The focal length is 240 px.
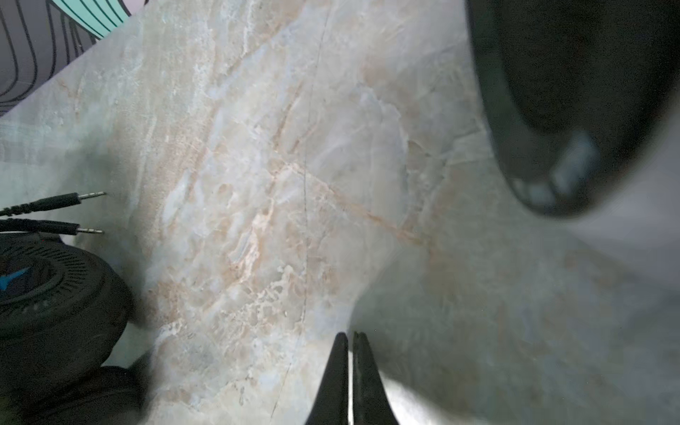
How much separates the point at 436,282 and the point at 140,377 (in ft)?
0.68

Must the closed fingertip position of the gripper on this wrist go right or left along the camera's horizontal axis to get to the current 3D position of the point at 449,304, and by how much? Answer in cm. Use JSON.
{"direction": "right", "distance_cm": 3.6}

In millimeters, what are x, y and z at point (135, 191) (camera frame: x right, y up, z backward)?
(-149, 11, -166)

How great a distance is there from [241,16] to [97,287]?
165 millimetres

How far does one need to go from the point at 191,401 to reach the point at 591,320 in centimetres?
19.5

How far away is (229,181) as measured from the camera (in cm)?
12.9

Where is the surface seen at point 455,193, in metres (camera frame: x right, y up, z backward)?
(0.037, 0.005, -0.084)

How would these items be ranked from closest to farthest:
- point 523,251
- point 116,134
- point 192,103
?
1. point 523,251
2. point 192,103
3. point 116,134

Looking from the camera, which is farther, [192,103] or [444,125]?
[192,103]

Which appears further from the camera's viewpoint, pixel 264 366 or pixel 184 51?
pixel 184 51

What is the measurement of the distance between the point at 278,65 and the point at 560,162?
0.12 metres

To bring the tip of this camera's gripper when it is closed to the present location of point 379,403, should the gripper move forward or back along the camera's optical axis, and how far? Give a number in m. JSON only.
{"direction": "back", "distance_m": 0.033}

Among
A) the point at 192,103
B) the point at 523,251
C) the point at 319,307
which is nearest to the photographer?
the point at 523,251

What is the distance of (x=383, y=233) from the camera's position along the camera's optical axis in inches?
3.71

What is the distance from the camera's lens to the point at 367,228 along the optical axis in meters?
0.10

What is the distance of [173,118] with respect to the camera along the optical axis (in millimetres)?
149

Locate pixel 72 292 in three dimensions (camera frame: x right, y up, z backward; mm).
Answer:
(-153, -43, -131)

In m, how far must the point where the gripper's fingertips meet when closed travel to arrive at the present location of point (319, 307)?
0.02

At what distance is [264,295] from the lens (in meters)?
0.12

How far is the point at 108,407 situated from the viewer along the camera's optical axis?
133 mm

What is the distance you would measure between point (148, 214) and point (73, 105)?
0.463 feet

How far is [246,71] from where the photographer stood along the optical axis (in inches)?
4.89

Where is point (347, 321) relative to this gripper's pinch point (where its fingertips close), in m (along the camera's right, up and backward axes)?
(0.000, 0.006, -0.006)

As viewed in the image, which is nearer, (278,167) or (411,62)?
(411,62)

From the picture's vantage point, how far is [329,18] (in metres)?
0.10

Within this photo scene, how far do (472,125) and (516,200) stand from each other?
1.07 inches

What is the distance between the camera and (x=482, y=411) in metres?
0.08
